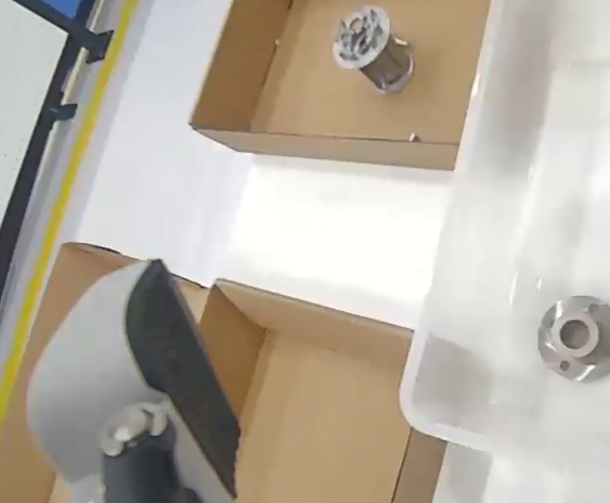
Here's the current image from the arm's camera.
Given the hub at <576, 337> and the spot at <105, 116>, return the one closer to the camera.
the hub at <576, 337>
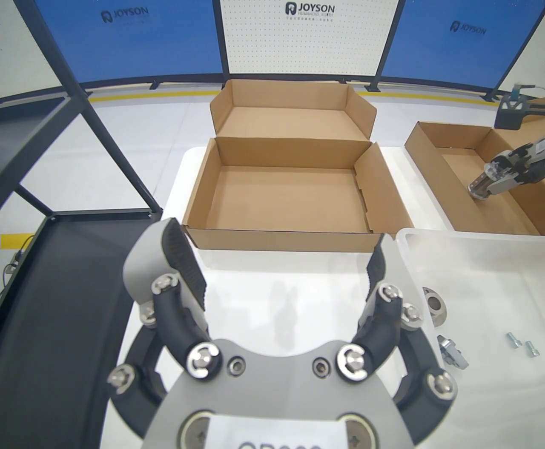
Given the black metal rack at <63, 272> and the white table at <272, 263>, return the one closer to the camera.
the white table
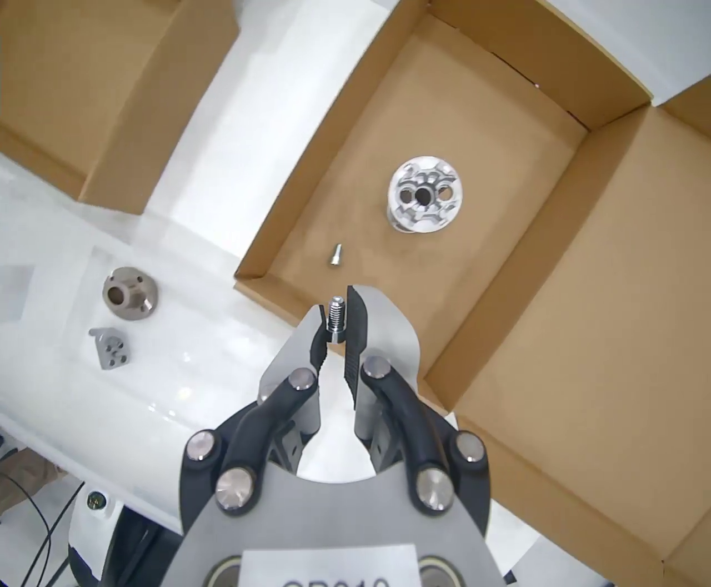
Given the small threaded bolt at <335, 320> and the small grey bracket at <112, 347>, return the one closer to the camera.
the small threaded bolt
